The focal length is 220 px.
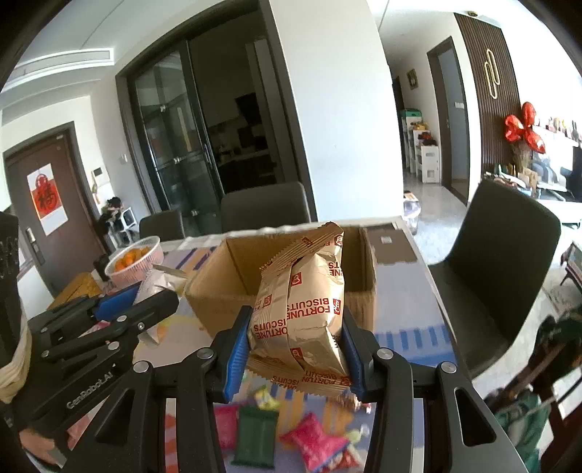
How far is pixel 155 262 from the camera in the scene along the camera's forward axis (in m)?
0.673

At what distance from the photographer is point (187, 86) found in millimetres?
1240

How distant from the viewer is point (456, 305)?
567mm

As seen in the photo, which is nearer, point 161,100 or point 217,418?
point 217,418

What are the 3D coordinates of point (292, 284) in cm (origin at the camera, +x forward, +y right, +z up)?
(10.0, -0.1, -1.5)

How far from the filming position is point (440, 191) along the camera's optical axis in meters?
2.644

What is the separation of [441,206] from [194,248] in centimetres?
264.4

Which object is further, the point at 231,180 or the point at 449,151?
the point at 231,180

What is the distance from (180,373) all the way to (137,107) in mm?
2325

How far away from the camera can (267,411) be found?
0.235 m

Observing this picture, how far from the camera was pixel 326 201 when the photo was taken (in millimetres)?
1455

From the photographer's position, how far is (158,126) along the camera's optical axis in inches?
57.95

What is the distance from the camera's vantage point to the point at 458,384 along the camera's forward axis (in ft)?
0.164

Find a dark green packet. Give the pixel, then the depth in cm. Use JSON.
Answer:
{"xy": [254, 437], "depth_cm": 20.0}

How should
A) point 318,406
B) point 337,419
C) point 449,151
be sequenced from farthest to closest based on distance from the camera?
point 449,151 > point 318,406 > point 337,419

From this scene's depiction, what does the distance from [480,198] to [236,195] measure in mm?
914

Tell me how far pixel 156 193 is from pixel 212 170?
0.719 metres

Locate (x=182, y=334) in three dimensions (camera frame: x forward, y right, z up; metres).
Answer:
(0.399, -0.232, -0.174)
